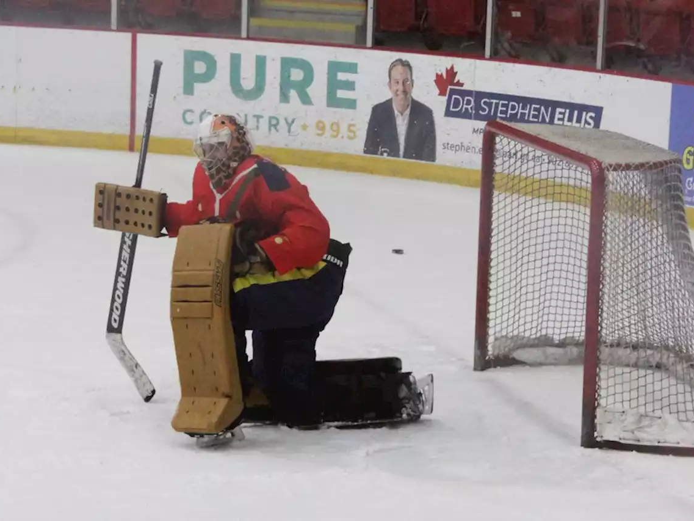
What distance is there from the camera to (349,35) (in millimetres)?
21000

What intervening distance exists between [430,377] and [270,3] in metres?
12.7

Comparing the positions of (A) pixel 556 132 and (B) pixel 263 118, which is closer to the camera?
(A) pixel 556 132

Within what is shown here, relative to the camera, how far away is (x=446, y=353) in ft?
36.9

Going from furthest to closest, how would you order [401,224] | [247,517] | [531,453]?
[401,224] > [531,453] > [247,517]

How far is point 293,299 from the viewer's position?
836 cm

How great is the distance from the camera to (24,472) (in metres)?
7.97

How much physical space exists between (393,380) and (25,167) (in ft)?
38.2

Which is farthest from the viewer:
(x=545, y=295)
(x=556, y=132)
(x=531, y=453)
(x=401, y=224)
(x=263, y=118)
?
(x=263, y=118)

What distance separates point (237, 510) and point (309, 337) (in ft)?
4.39

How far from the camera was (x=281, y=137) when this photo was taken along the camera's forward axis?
21298mm

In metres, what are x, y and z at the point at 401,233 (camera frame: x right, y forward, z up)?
(0.30, 16.44, 0.15)

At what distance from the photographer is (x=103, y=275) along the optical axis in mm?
13792

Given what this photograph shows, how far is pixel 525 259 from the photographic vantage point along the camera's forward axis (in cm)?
1350

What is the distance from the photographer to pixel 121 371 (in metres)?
10.3

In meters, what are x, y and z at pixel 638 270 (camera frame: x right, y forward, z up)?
(0.93, 9.43, -0.03)

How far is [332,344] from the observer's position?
1131cm

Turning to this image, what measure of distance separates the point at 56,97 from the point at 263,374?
13.6 m

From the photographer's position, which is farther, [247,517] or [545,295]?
[545,295]

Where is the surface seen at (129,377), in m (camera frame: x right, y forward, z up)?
(-0.72, 9.73, -0.39)

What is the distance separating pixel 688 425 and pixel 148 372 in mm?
2329

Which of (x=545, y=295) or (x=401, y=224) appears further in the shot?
(x=401, y=224)

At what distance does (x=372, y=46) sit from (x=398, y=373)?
11.8 metres
